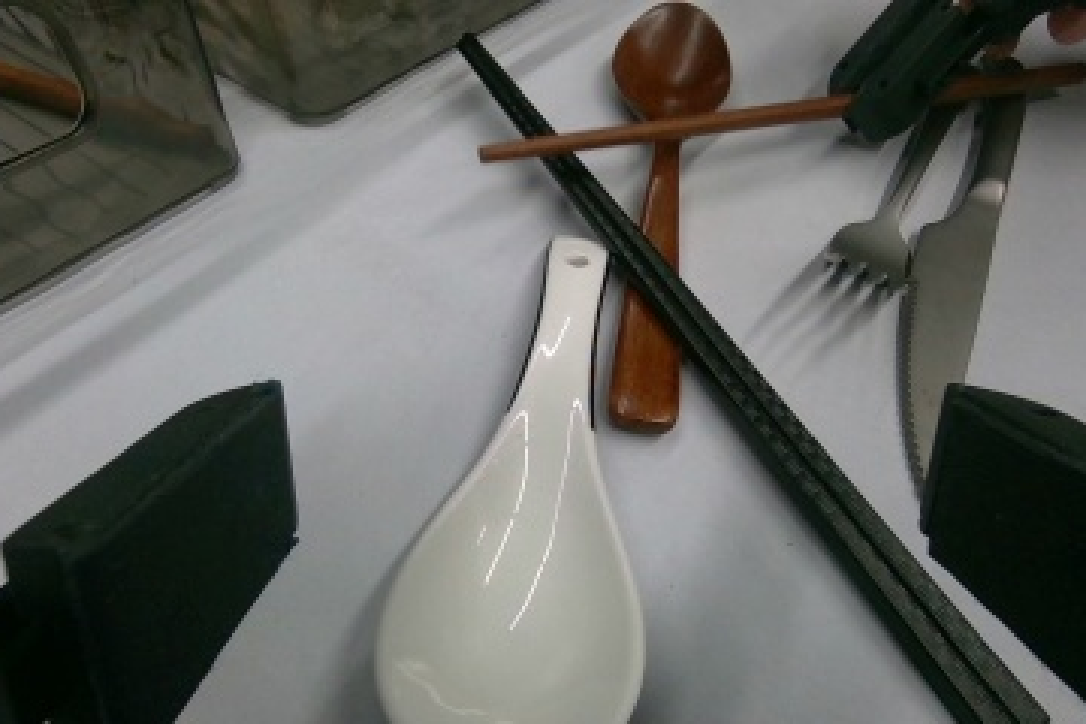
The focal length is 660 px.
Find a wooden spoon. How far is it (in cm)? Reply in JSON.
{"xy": [671, 64], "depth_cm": 22.6}
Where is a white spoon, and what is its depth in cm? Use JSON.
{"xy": [511, 644], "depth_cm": 10.5}
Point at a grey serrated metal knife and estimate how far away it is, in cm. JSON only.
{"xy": [942, 303], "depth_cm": 18.1}
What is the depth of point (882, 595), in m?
0.124
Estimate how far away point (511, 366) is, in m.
0.161
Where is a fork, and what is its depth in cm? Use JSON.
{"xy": [867, 248], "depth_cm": 19.3}
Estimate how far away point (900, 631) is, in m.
0.121
